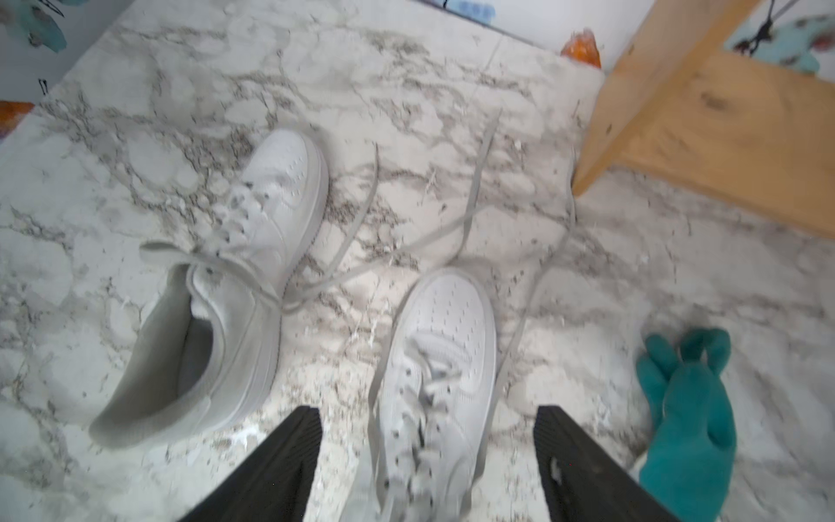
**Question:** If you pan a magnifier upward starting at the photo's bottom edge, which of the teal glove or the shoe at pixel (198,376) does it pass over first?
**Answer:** the teal glove

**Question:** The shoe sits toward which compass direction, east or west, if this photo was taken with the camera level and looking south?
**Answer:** east

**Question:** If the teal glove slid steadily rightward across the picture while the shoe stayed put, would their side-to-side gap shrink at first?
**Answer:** no

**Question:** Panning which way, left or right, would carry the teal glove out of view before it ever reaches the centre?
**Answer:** left

